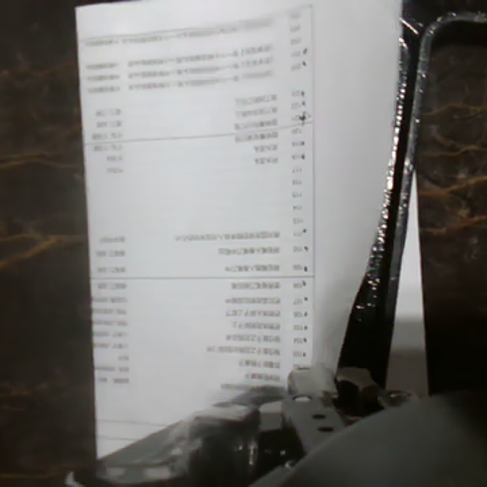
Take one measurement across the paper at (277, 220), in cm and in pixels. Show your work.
Real size ≈ 12.9 cm
Endpoints: (90, 230), (379, 215)
Size in pixels = √((379 - 90)² + (230 - 215)²) = 289 px
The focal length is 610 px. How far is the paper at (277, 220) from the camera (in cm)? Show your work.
Distance from the camera = focal length × real size / size in pixels = 610 × 12.9 / 289 = 27.2 cm
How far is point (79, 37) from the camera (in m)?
0.281
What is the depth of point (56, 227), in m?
0.286
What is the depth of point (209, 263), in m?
0.271
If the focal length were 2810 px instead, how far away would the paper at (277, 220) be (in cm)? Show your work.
Distance from the camera = focal length × real size / size in pixels = 2810 × 12.9 / 289 = 125.4 cm
